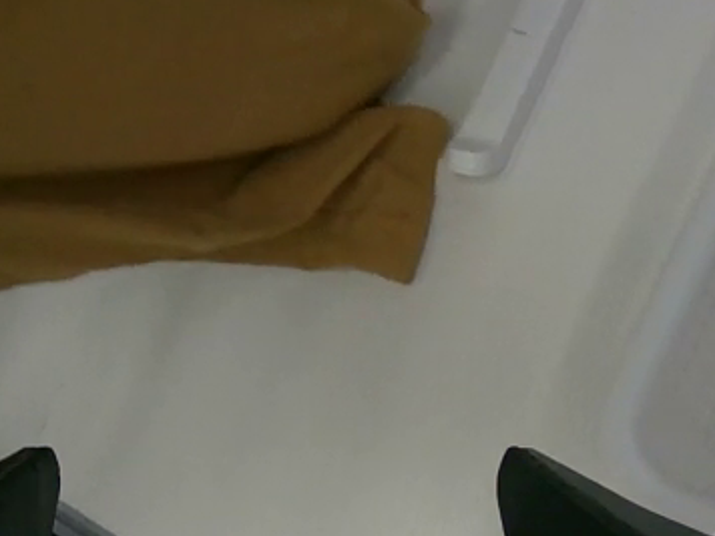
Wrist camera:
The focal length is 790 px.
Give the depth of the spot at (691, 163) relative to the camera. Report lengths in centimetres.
46cm
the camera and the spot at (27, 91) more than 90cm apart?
No
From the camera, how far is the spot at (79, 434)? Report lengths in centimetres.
59cm
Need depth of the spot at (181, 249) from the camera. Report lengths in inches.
18in
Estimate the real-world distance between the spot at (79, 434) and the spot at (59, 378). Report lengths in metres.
0.06m
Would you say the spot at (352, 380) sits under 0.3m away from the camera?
No
